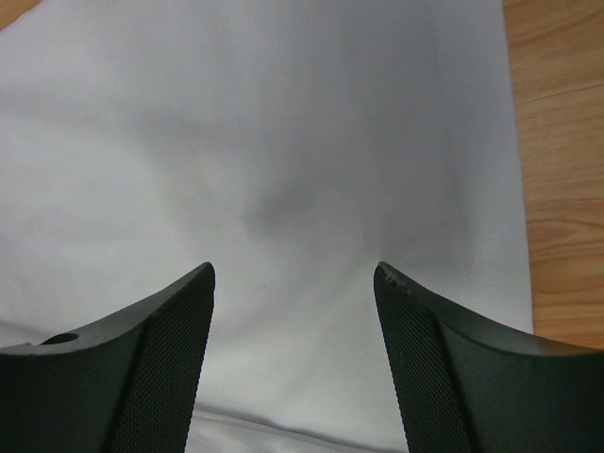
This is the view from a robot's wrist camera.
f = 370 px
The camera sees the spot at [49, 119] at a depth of 177 millimeters.
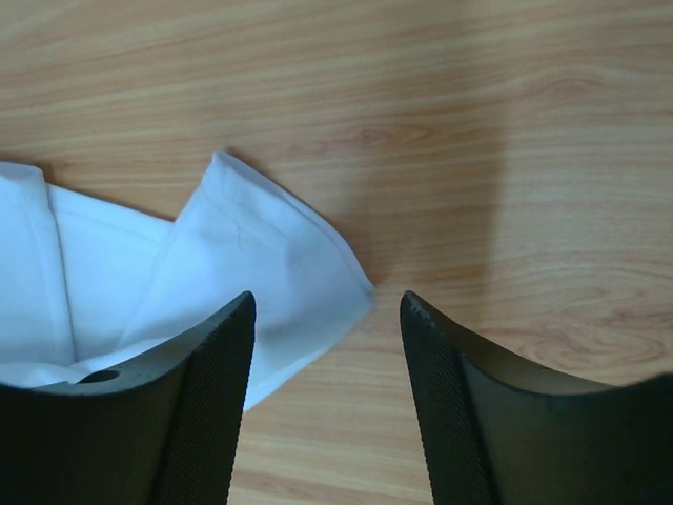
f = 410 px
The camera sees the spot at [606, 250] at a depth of 137 millimeters.
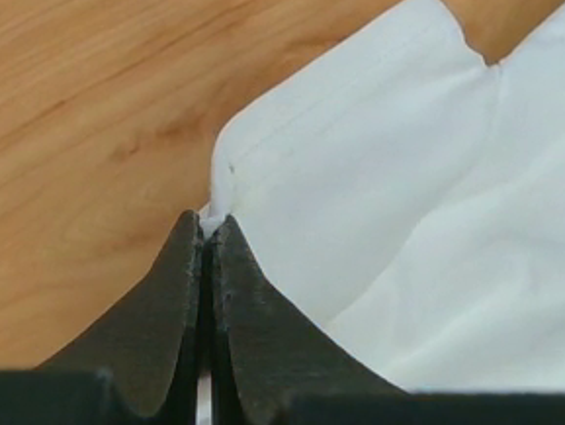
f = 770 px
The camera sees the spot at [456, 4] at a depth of 368 millimeters.
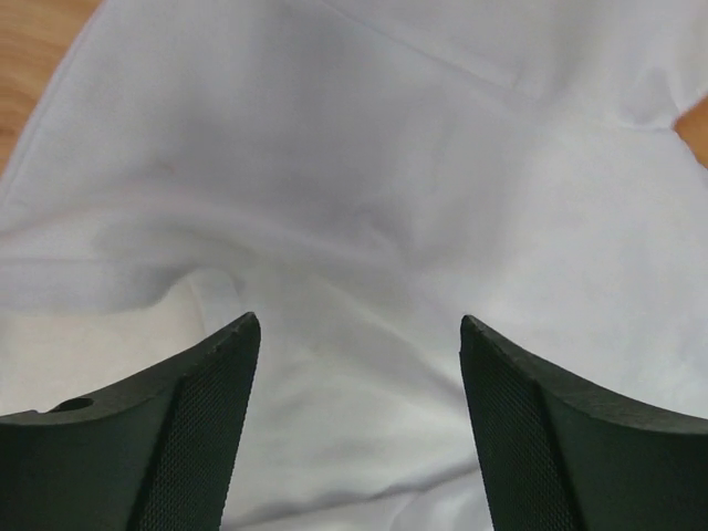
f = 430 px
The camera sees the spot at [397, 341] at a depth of 193 millimeters.
